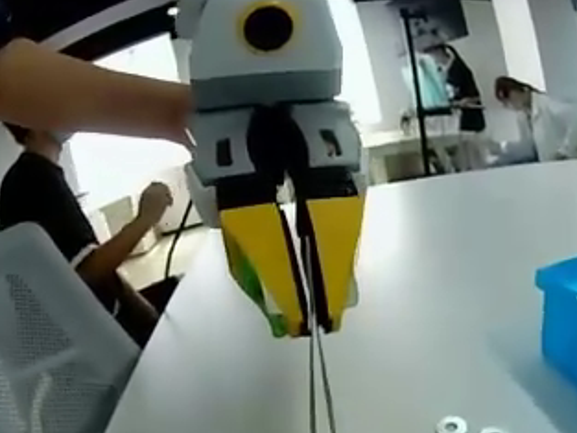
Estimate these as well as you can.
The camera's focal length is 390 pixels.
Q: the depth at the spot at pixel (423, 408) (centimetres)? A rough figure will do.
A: 18 centimetres
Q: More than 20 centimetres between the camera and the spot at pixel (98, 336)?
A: Yep
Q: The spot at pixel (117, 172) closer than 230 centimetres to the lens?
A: Nope
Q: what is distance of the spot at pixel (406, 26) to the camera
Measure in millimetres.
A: 1786 millimetres
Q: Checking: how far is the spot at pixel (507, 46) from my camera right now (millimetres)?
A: 3472 millimetres
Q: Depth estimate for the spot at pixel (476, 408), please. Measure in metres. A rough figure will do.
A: 0.16 metres
